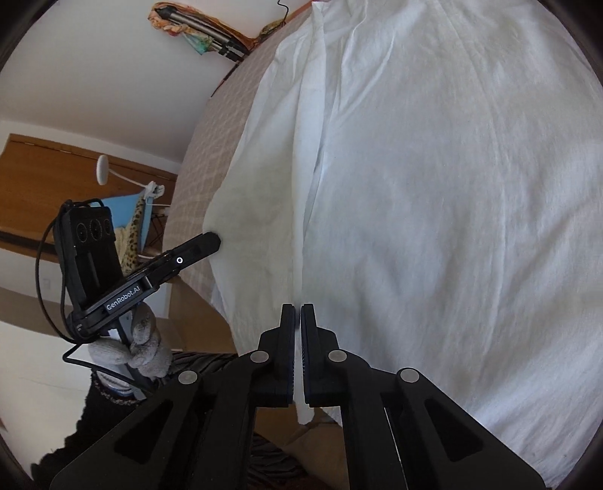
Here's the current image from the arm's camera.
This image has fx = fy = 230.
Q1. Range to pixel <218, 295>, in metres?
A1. 0.259 metres

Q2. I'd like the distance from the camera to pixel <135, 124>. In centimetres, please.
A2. 97.9 centimetres

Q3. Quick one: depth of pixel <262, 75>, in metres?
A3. 0.312 metres

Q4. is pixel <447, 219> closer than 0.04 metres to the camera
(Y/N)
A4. N

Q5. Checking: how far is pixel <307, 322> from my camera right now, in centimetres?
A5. 9.9 centimetres

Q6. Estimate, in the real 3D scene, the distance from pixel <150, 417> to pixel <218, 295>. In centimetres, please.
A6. 22.1 centimetres

